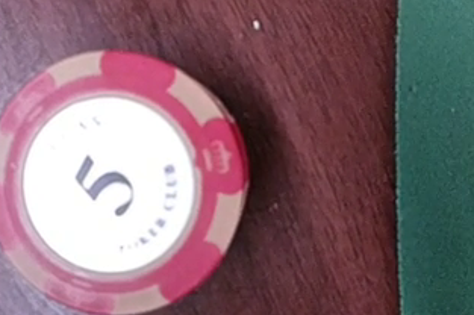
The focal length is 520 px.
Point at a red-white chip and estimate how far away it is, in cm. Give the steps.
Location: (118, 165)
Edges: (66, 303), (162, 62)
Span in the image = sqrt((162 - 66)^2 + (303 - 62)^2) = 259 px
Physical span ≈ 3.9 cm
Distance from the camera = focal length * physical span / span in the image = 520 * 3.9 / 259 = 7.8 cm
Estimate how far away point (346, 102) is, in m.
0.09
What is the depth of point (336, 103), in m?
0.09
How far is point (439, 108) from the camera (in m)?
0.09
